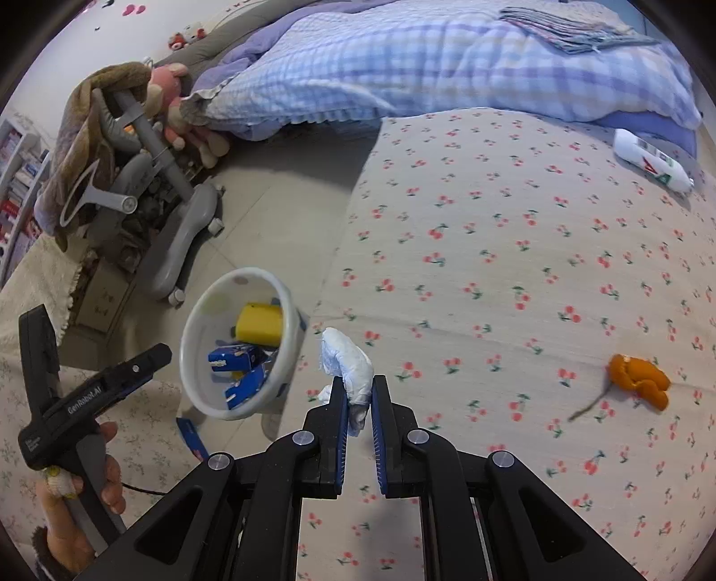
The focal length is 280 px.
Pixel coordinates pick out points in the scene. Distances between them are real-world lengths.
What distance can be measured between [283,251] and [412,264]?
2.028 ft

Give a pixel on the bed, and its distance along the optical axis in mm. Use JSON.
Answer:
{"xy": [492, 250], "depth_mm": 198}

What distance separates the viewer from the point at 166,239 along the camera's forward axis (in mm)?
950

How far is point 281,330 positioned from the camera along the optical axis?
1.124ft

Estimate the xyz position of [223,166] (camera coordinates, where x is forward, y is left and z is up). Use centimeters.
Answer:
(124.0, 76.7, 82.8)

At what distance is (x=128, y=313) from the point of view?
1107mm

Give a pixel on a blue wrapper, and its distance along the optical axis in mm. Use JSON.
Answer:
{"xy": [193, 438], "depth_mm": 607}

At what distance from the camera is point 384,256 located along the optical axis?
241mm

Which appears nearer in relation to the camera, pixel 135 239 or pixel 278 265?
pixel 278 265

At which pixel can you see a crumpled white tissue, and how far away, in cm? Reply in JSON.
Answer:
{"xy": [347, 363], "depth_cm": 12.2}

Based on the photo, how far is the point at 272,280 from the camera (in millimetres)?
298

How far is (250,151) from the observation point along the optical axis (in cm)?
116.8

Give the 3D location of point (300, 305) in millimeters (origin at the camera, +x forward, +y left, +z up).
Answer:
(665, 147, 24)

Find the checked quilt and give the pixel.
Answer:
(448,63)

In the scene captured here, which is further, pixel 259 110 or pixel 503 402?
pixel 259 110

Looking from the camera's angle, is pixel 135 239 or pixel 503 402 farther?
pixel 135 239

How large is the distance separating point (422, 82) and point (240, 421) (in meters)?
0.815

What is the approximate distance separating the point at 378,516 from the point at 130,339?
1420mm

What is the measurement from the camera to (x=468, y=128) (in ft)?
0.842

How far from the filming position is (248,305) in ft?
1.196

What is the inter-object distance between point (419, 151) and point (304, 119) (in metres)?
0.542
